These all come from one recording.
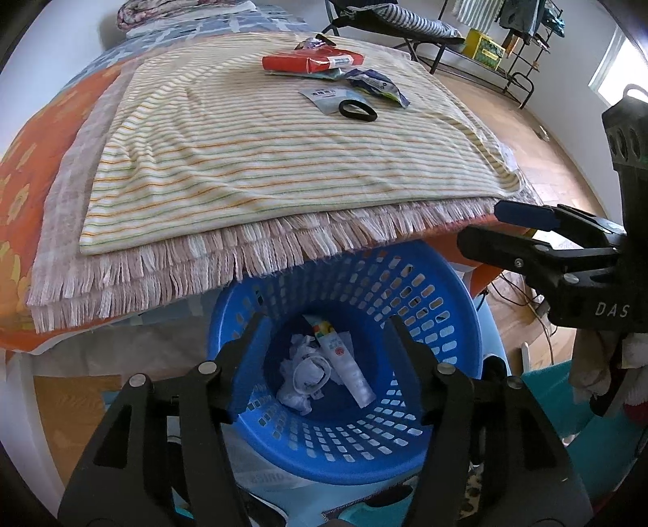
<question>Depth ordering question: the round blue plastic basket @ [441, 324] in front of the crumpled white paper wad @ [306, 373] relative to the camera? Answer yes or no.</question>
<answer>yes</answer>
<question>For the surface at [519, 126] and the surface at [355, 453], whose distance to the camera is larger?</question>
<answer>The surface at [519, 126] sits farther back.</answer>
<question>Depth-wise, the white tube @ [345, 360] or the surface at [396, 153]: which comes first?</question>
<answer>I'd say the surface at [396, 153].</answer>
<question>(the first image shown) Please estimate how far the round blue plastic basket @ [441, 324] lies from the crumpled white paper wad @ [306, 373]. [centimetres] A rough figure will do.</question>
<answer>Looks like 21 cm.</answer>
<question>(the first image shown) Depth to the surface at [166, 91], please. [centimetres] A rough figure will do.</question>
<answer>Its depth is about 21 cm.</answer>
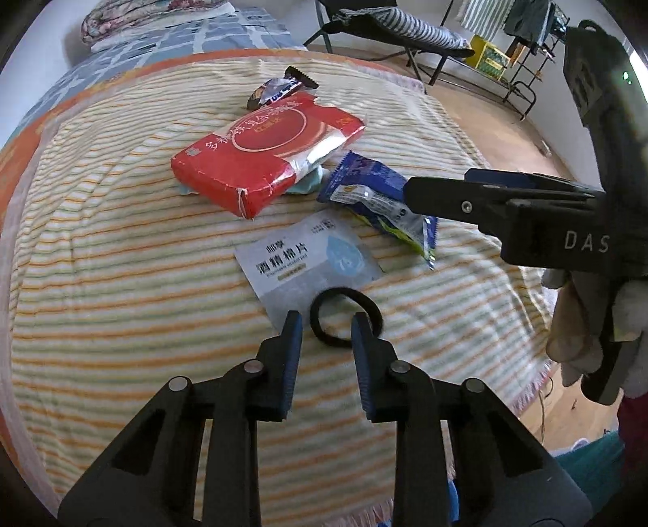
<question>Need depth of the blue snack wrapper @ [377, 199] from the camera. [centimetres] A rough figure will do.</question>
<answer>Estimated at 16 cm.</answer>
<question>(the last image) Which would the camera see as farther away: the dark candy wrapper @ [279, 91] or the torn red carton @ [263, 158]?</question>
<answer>The dark candy wrapper is more distant.</answer>
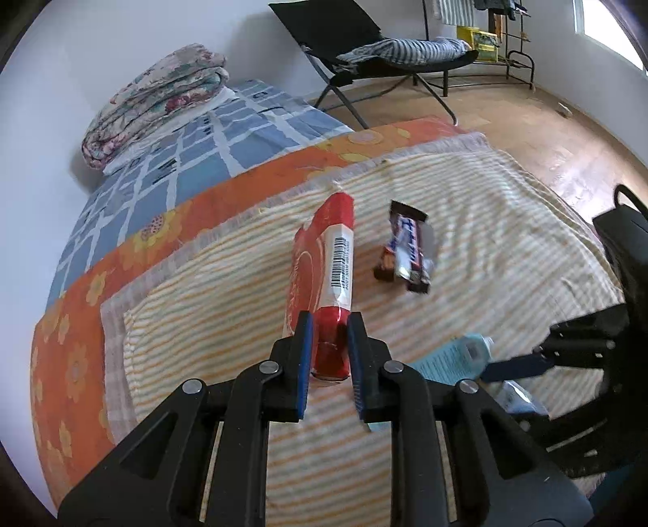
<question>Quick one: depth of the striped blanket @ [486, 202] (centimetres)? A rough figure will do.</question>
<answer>Roughly 25 cm from the viewpoint.</answer>
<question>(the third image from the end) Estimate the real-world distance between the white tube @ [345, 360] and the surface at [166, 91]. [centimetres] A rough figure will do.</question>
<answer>My estimate is 46 cm.</answer>
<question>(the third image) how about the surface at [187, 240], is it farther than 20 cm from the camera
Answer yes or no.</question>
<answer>yes</answer>
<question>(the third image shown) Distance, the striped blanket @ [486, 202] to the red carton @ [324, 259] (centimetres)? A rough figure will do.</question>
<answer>My estimate is 23 cm.</answer>
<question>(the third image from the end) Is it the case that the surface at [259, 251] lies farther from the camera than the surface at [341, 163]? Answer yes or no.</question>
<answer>no</answer>
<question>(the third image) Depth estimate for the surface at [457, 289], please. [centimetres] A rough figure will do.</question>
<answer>It's about 19 cm away.</answer>
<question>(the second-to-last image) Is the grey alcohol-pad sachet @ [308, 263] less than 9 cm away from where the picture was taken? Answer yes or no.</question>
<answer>no</answer>
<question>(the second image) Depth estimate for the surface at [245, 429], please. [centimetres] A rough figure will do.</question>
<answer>Maybe 5 cm.</answer>
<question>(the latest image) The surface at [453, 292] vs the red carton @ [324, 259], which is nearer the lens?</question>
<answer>The nearer one is the red carton @ [324, 259].</answer>
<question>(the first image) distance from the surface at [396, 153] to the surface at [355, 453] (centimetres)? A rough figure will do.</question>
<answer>Best guess: 29 cm.</answer>
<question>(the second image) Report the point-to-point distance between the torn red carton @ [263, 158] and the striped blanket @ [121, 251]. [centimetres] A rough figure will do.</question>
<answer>The distance is about 11 cm.</answer>
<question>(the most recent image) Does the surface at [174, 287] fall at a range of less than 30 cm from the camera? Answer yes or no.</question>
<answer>yes</answer>
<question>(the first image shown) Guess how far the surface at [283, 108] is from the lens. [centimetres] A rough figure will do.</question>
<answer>22 cm from the camera.</answer>
